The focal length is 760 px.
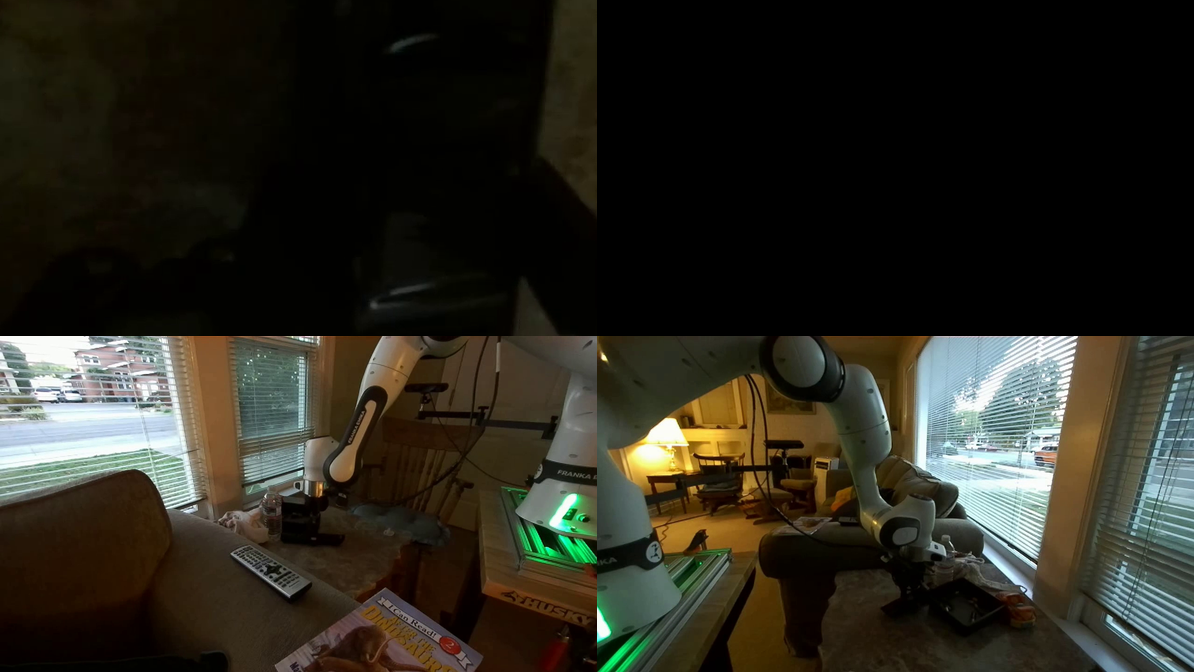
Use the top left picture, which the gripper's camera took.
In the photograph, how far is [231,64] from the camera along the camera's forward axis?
156 mm

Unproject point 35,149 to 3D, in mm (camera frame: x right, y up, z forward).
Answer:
(-55, 4, 158)

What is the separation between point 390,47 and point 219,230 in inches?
2.48

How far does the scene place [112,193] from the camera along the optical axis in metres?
0.165

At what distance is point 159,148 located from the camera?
162mm

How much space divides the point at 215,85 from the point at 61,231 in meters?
0.048

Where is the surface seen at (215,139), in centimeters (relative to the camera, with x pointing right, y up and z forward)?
(-1.8, 0.6, 16.2)

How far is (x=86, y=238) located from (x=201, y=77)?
0.148ft

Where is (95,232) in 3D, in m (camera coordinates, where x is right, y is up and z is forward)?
(-0.045, -0.014, 0.168)

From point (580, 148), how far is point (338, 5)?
0.252ft

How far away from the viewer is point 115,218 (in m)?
0.167

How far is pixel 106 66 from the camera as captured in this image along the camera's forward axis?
153 mm

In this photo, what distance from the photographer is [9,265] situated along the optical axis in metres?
0.168

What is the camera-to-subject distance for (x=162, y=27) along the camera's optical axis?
15.1 cm

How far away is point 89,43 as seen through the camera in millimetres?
150

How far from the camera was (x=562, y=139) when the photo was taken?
17.3 centimetres

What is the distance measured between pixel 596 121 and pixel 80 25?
11.3 cm
